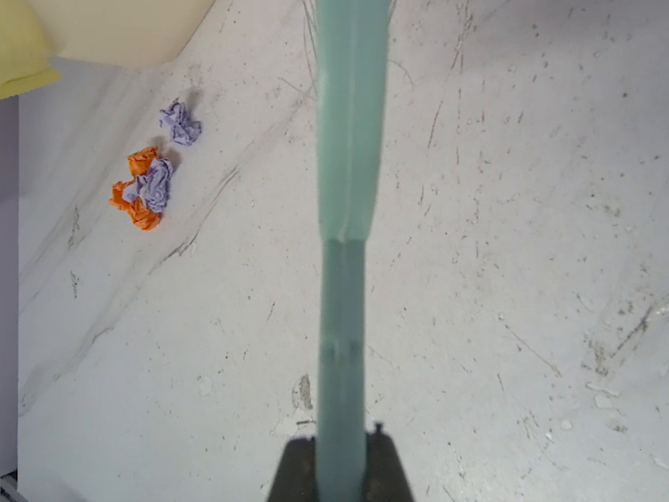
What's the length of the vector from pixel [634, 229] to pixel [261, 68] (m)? about 0.236m
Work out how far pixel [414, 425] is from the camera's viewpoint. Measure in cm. about 26.7cm
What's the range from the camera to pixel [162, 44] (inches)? about 14.4in
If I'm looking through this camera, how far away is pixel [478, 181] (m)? about 0.234m
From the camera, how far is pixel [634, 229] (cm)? about 19.4cm
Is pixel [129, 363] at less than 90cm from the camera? yes
